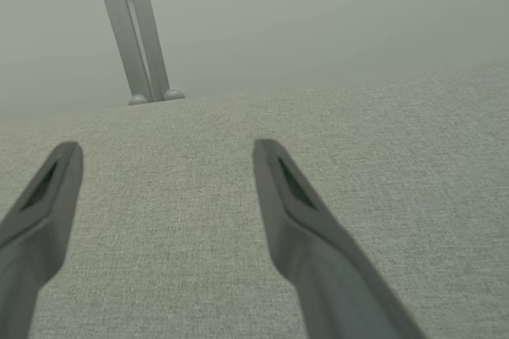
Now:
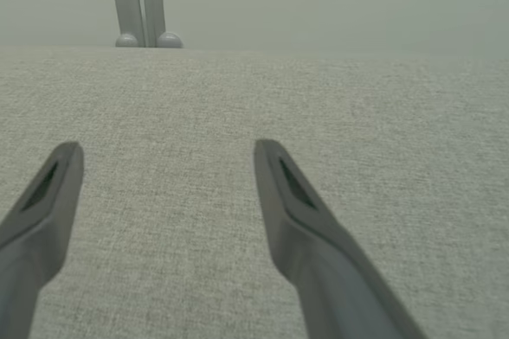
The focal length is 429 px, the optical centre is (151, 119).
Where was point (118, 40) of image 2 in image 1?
[130, 101]
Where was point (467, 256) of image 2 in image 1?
[401, 190]
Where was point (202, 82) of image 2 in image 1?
[214, 117]
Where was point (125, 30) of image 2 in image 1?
[136, 92]
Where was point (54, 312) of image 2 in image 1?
[154, 260]
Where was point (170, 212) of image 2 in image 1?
[212, 197]
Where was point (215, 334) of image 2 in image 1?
[255, 253]
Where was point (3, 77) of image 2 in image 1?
[65, 135]
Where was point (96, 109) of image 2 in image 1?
[143, 145]
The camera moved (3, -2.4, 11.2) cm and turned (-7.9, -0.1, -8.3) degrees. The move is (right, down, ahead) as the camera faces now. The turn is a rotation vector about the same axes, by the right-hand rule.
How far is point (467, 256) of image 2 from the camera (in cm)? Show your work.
Same point in image 1: (401, 190)
Lens distortion: too large to triangulate
Estimated depth ≈ 16.9 cm
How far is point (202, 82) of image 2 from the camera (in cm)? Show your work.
Same point in image 1: (214, 117)
Lens distortion: small
With the camera's turn undone = (214, 117) rotated by (7.9, 0.1, 8.3) degrees = (219, 67)
Disparity in x = 219 - 202 = 17 px
Pixels from centre = 219 - 151 = 68 px
Depth = (focal length · move right - pixels from centre · move ahead) / disparity = (429 · 3 - 68 · 11.2) / 17 = (1287 - 761.6) / 17 = 525.4 / 17 = 30.9 cm
